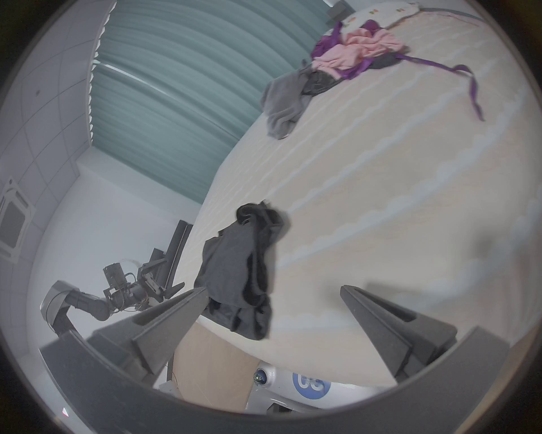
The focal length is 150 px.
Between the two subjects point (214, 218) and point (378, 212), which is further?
point (214, 218)

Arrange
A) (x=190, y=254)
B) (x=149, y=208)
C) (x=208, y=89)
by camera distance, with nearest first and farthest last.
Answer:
(x=190, y=254), (x=208, y=89), (x=149, y=208)

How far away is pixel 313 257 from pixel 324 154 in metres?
0.160

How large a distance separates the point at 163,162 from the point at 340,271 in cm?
264.9

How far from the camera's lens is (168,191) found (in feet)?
7.677

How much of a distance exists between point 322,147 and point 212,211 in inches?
24.80

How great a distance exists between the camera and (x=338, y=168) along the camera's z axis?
0.178 metres

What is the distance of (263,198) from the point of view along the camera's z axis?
31.2 cm

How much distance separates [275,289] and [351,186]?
155 mm

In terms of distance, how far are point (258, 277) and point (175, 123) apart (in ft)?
6.858

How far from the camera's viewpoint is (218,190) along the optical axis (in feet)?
2.765

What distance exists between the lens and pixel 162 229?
2188mm

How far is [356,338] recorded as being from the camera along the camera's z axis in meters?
0.084

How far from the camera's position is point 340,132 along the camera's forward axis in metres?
0.202

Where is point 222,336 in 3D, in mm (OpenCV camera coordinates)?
(-92, 229, 226)

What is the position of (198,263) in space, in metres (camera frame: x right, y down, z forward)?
(-0.284, 0.184, 0.528)

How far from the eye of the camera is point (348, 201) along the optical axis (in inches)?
5.82

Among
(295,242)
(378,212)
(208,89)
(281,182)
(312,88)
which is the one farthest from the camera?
(208,89)

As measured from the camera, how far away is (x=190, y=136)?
1580 millimetres

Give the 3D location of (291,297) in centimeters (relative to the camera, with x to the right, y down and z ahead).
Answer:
(2.3, 9.1, 15.2)

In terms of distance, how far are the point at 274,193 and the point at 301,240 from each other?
0.442 feet

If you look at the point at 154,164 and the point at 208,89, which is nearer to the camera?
the point at 208,89

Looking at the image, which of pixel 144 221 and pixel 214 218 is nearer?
pixel 214 218
